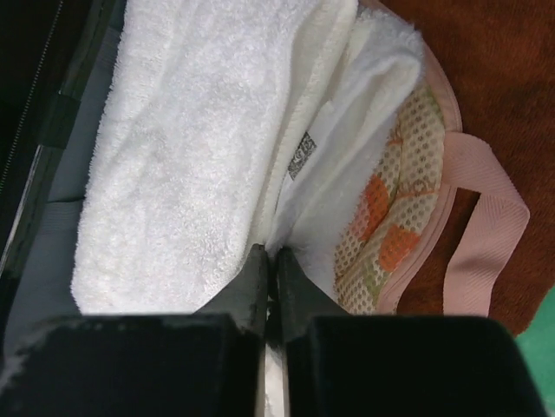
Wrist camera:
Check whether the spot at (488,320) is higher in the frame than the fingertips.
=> No.
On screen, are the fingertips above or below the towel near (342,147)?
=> Below.
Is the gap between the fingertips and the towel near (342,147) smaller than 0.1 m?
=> Yes.
